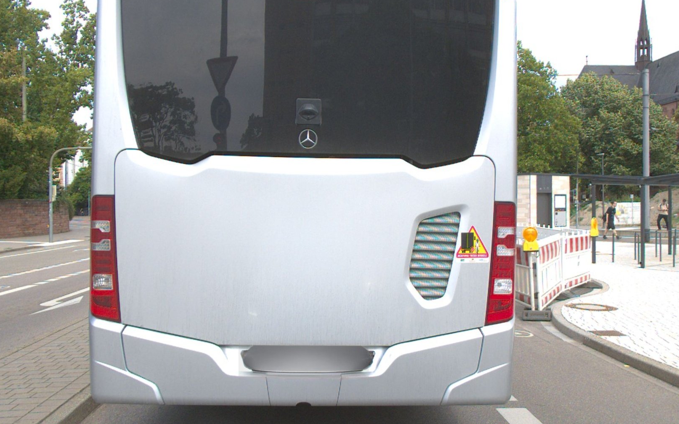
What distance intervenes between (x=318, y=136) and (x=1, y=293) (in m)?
12.4

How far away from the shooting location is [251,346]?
3782mm

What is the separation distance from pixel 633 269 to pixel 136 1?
53.9 ft

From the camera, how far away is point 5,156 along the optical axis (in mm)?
41899

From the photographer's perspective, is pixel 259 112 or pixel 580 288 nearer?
pixel 259 112

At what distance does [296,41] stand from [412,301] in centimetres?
153

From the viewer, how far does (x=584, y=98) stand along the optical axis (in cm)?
7798

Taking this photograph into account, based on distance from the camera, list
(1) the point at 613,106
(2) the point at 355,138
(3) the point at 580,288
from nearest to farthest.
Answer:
(2) the point at 355,138 < (3) the point at 580,288 < (1) the point at 613,106

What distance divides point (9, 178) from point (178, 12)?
137 feet

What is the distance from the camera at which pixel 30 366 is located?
6243 millimetres

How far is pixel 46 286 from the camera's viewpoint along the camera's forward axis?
15050 mm

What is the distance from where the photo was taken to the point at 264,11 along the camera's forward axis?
12.2 ft

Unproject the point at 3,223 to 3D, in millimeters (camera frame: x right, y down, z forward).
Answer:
(-20828, 675, 42430)

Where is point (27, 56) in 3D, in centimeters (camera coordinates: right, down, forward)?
(-2018, -958, 4410)

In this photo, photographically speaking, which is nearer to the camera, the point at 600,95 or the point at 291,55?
the point at 291,55

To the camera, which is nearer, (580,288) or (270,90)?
(270,90)

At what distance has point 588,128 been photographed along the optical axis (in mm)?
74646

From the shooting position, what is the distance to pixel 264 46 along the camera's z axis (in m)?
3.78

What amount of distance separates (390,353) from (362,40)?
5.57 feet

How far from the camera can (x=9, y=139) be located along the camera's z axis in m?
40.1

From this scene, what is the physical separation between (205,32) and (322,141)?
855 mm

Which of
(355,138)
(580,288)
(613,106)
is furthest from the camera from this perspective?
(613,106)

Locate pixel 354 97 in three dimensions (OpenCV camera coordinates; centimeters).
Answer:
(8, -61, 377)
